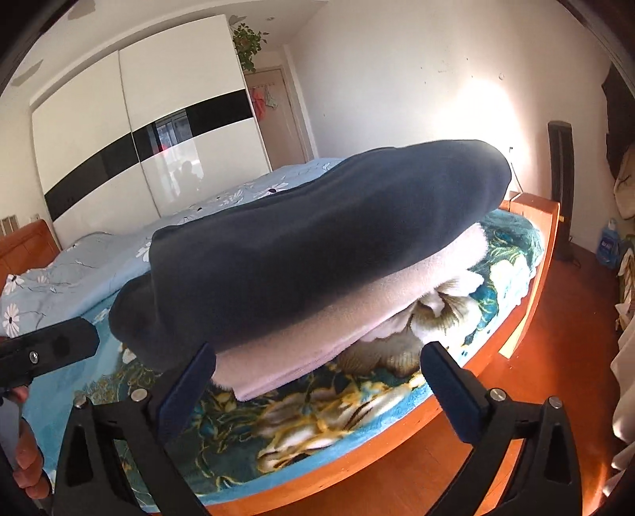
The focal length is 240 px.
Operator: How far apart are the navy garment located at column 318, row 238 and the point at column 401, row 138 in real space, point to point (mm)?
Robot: 2253 millimeters
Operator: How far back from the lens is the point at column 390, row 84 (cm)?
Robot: 163 centimeters
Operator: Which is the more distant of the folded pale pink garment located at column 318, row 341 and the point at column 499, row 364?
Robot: the point at column 499, row 364
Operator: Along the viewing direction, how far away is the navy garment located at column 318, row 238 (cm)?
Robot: 18 centimeters
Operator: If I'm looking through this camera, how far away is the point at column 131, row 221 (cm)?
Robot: 159 centimeters
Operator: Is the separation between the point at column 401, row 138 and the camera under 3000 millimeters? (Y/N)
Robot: Y
